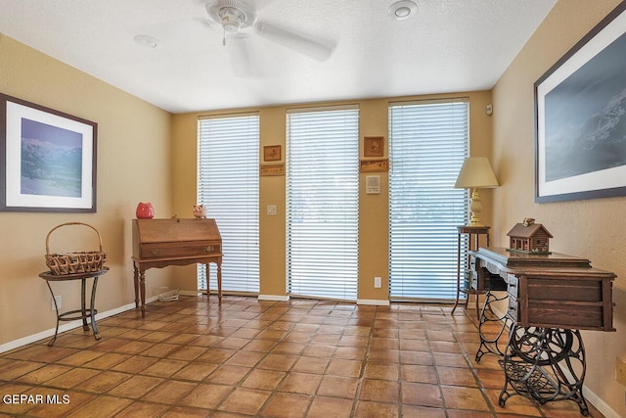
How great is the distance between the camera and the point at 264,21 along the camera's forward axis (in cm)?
241

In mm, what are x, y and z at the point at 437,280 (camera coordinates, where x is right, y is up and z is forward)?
(1479, -847, 3918)

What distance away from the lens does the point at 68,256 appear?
277 cm

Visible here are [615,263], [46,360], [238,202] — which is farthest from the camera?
[238,202]

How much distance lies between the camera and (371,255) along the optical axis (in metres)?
4.00

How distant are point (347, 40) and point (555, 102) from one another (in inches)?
60.9

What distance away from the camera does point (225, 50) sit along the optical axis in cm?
282

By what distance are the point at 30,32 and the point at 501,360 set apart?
431cm

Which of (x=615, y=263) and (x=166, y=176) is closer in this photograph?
(x=615, y=263)

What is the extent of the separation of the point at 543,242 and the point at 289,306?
2.74m

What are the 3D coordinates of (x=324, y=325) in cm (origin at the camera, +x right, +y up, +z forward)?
(11, -115, 326)

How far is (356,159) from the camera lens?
13.4ft

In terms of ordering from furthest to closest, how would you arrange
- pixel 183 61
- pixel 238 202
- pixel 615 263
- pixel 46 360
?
pixel 238 202, pixel 183 61, pixel 46 360, pixel 615 263

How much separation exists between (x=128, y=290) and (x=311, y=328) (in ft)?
7.33

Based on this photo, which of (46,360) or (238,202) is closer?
(46,360)

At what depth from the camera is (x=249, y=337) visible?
2951 millimetres

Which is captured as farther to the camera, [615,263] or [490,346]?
[490,346]

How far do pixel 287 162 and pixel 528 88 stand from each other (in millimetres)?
2651

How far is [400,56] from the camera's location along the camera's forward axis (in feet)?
9.59

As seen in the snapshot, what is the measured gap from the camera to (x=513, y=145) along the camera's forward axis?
10.1ft

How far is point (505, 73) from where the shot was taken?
326 cm

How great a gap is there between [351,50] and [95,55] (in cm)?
224

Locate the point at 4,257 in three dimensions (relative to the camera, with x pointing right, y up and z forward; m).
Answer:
(-2.43, -0.39, 2.60)
